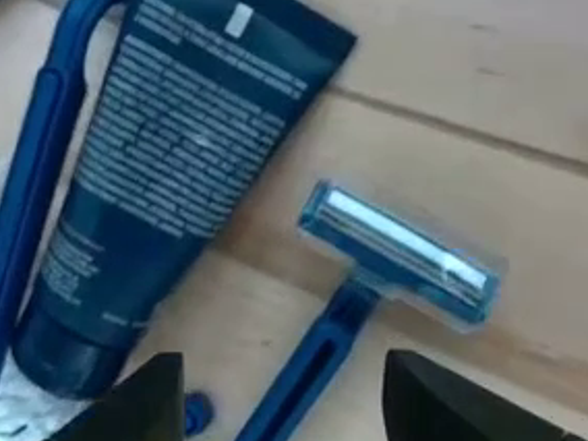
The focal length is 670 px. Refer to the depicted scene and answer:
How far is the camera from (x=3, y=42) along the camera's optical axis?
0.577 feet

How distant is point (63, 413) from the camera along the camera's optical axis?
0.557ft

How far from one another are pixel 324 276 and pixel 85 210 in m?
0.054

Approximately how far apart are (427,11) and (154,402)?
0.094 metres

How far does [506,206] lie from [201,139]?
0.062m

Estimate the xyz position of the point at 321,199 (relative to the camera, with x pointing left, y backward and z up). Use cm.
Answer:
(-0.5, -13.2, 0.4)

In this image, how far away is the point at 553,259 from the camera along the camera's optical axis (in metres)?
0.135

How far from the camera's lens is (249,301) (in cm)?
16.0

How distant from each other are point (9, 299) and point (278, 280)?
6.5 cm

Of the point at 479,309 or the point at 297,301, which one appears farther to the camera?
the point at 297,301

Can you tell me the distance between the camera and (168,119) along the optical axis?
13.8 centimetres

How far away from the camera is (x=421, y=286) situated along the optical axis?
0.131 metres

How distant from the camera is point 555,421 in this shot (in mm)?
139

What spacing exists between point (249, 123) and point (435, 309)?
0.055 metres

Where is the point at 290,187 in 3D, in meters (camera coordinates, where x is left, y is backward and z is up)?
(0.001, -0.153, 0.007)

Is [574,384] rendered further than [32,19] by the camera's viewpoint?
No

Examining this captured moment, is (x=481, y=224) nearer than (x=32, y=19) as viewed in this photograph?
Yes

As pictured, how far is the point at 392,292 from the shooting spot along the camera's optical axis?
0.143 m

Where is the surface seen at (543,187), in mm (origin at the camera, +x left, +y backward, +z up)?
(-47, -134, 6)

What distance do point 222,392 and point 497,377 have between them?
0.216ft

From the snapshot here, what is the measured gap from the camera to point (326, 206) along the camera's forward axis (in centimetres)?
13.1
